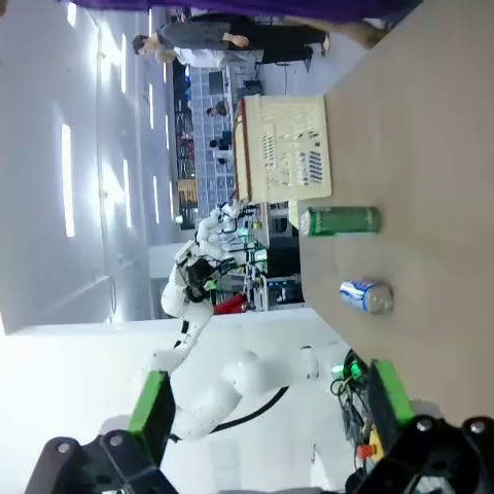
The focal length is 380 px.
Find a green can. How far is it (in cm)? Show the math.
Location: (320, 221)
Opposite edges: (341, 207), (341, 234)
Apparent span = 234 − 207 = 27 px
True span ≈ 4.6 cm
Distance from the camera = focal length × true span ÷ apparent span = 380 × 4.6 ÷ 27 = 64.7 cm
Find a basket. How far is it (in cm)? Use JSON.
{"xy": [281, 143], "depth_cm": 80.0}
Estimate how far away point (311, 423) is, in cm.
150.5
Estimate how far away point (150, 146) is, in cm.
540.6
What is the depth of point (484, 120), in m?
0.33
